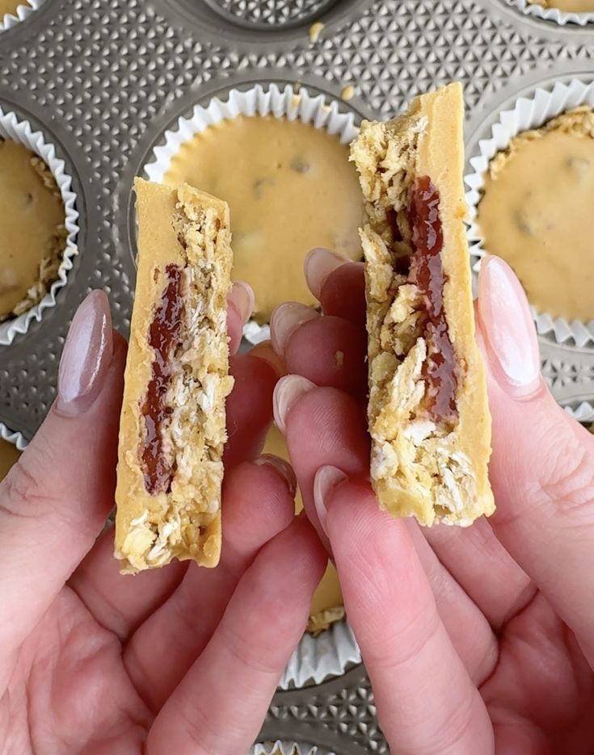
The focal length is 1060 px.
**Question:** Distance of point column 465, row 551 from the lens? Reply in plain English.
**Answer:** The estimated depth of point column 465, row 551 from the camera is 18.6 cm.

**Question:** How far apart, point to point, are the peanut butter bar half seen at column 423, row 316 and point column 124, row 534? Reply in plain English.
**Answer:** distance from the peanut butter bar half seen at column 423, row 316 to point column 124, row 534 is roughly 4.7 cm

**Question:** Report the depth value at the peanut butter bar half seen at column 423, row 316. Reply in plain English.
**Answer:** From the lens, the peanut butter bar half seen at column 423, row 316 is about 13.4 cm away.

**Question:** distance from camera to point column 353, row 575? Reply in plain English.
**Answer:** Along the camera's viewing axis, point column 353, row 575 is 14.4 cm out.

**Question:** How far would I have to move to get from point column 189, row 337 to point column 353, row 575 in a straight line? Reply in plain English.
**Answer:** Point column 353, row 575 lies at a distance from point column 189, row 337 of about 3.9 cm.

